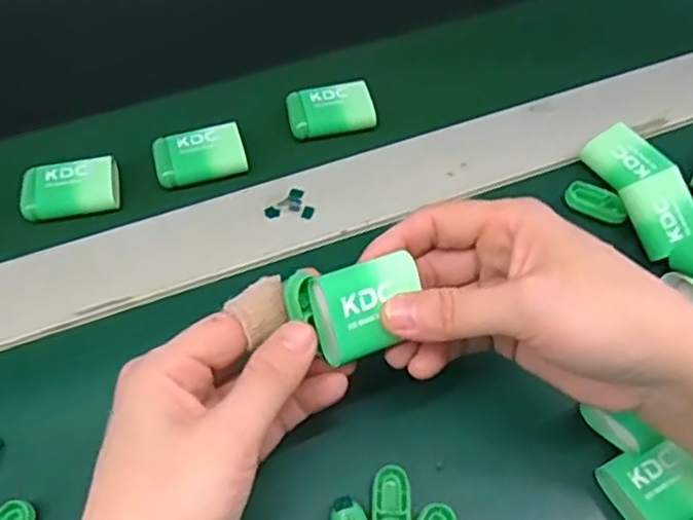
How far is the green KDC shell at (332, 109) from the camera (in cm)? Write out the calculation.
Edges: (288, 119), (374, 104)
True span ≈ 5.3 cm
Apparent span = √((374 - 288)² + (119 - 104)²) = 87 px
Focal length ≈ 670 px
Distance from the camera = focal length · true span / apparent span = 670 · 5.3 / 87 = 40.8 cm
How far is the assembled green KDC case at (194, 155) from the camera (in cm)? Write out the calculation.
Edges: (154, 166), (243, 146)
True span ≈ 5.3 cm
Apparent span = √((243 - 154)² + (166 - 146)²) = 91 px
Distance from the camera = focal length · true span / apparent span = 670 · 5.3 / 91 = 39.0 cm
